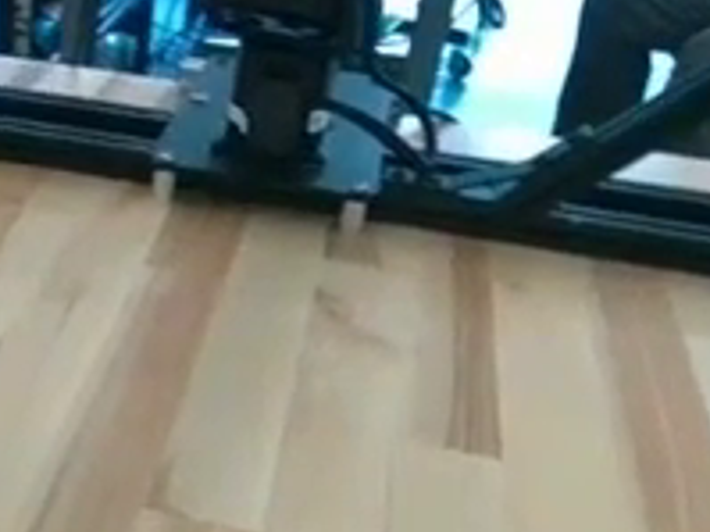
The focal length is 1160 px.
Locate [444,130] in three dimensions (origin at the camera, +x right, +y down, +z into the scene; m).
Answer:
(0.052, -0.085, 0.803)

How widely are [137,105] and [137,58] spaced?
194.7 centimetres

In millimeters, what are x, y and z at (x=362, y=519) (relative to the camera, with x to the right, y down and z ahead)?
(2, 94, 436)

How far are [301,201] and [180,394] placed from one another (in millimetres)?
208

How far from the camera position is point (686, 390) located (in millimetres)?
570

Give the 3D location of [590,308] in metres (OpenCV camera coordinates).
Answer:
(0.113, 0.024, 0.630)

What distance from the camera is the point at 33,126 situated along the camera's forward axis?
69.5 centimetres

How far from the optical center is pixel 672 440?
529 millimetres

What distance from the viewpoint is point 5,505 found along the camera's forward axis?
40.1 cm

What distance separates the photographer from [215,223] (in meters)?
0.647

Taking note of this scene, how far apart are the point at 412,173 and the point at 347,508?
11.67 inches

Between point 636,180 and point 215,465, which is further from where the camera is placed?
point 636,180

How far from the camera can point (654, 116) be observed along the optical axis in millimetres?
659

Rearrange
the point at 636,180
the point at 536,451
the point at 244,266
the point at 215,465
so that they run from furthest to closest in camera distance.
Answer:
the point at 636,180 → the point at 244,266 → the point at 536,451 → the point at 215,465

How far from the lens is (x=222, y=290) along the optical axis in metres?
0.578

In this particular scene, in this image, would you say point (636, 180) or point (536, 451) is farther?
point (636, 180)

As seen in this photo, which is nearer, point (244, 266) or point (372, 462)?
point (372, 462)

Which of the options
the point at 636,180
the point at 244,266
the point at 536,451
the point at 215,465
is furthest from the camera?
the point at 636,180

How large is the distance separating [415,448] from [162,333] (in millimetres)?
128

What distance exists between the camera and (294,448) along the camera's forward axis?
0.469 m

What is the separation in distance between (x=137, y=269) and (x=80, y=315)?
0.058 meters

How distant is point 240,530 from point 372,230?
0.937ft

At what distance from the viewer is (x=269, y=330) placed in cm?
55.3
